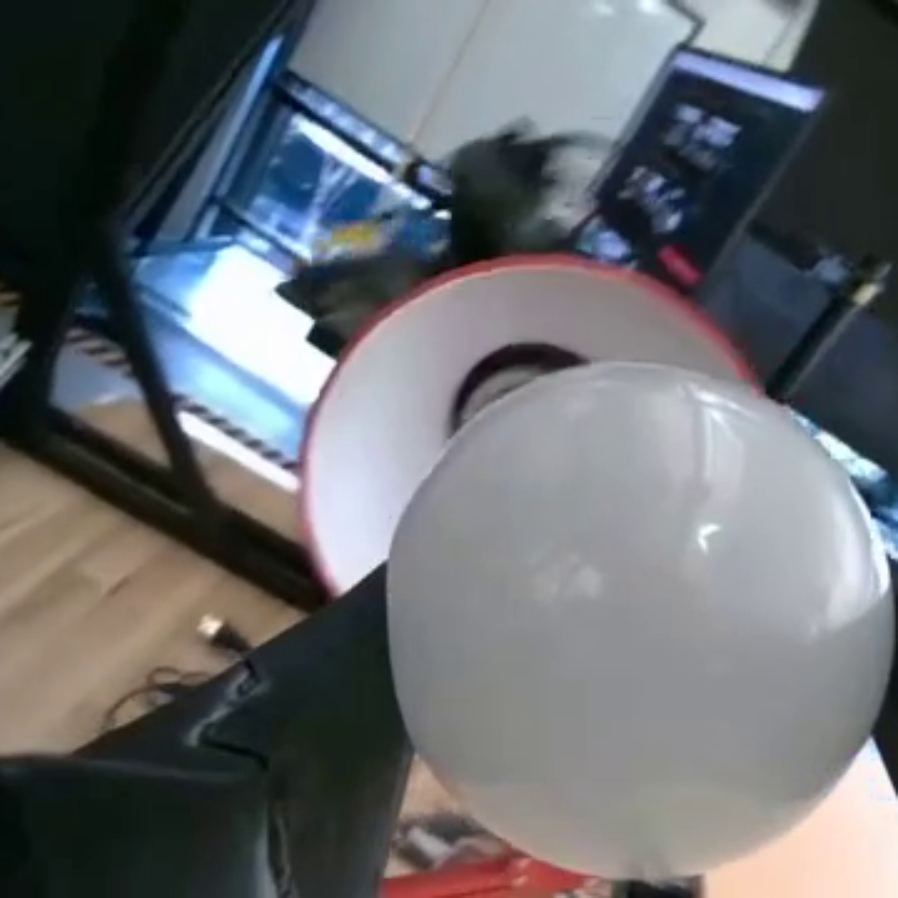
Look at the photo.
Measure how far the white globe @ 642,612 is from the gripper's fingertips. In centimeters, please.
3.1
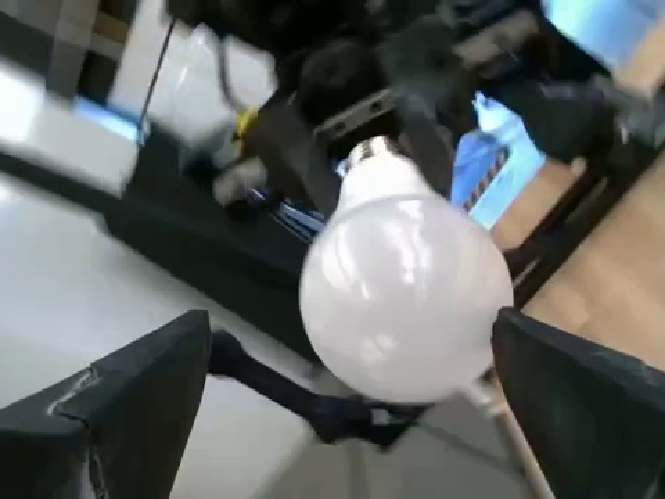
Measure how far the lightbulb @ 405,289 is from the gripper's fingertips. In centimeters, please.
1.5
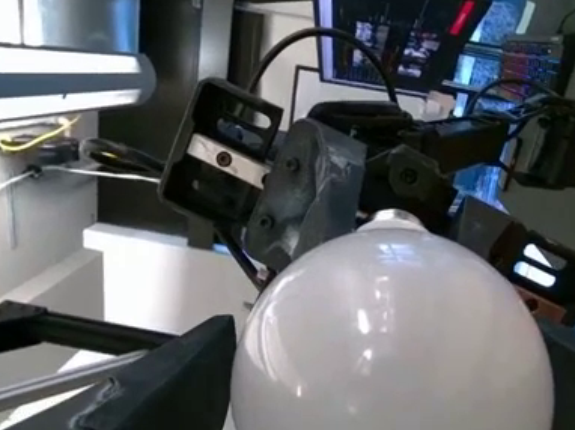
Measure how far the white globe @ 392,369 is from the gripper's fingertips. In centimeters, please.
3.2
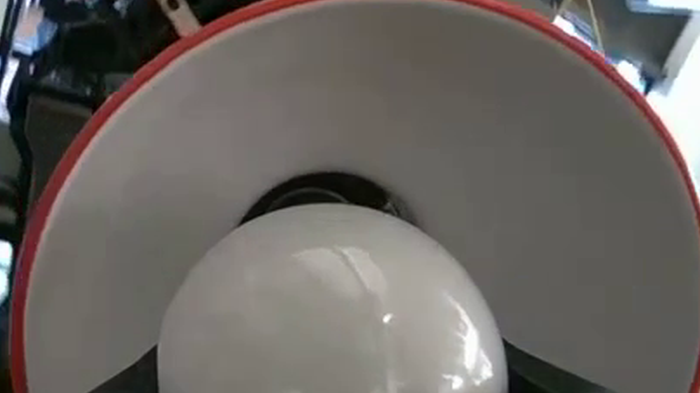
Measure how far the lightbulb @ 331,348 is from the gripper's fingertips. In centimeters, please.
3.2
